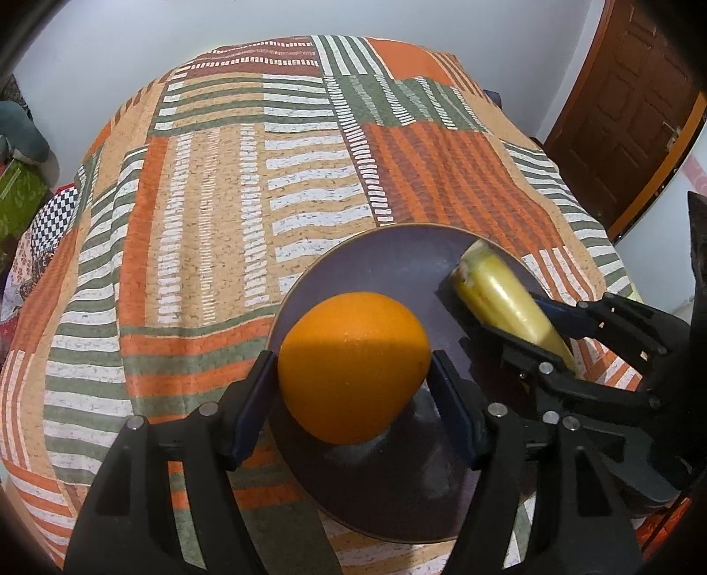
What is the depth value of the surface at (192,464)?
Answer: 4.7 centimetres
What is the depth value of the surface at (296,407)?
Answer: 9.2 centimetres
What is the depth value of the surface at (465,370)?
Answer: 14.4 centimetres
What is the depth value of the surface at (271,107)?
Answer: 23.1 centimetres
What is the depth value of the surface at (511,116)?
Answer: 135.5 centimetres
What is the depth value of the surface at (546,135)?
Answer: 146.1 centimetres
